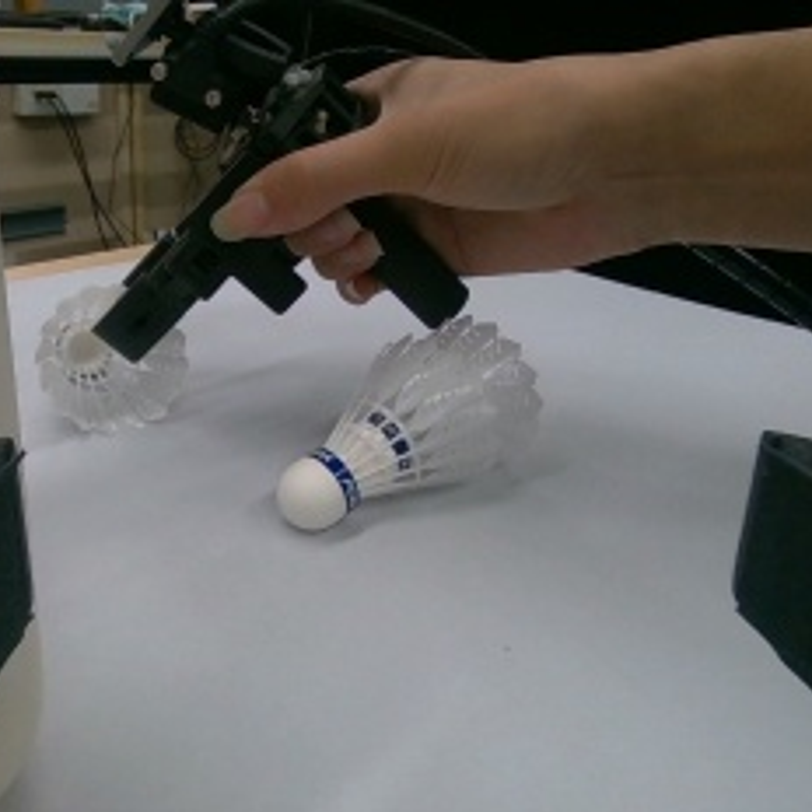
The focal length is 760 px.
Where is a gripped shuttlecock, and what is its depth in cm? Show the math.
Pixel: (446, 404)
Edge pixels: (377, 358), (422, 483)
Size in pixels = √((422 − 377)² + (483 − 358)²) = 133 px
True size ≈ 5.1 cm
Depth = focal length × true size ÷ size in pixels = 760 × 5.1 ÷ 133 = 29.1 cm
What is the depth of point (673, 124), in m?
0.230
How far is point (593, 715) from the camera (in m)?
0.204
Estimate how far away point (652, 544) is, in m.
0.276
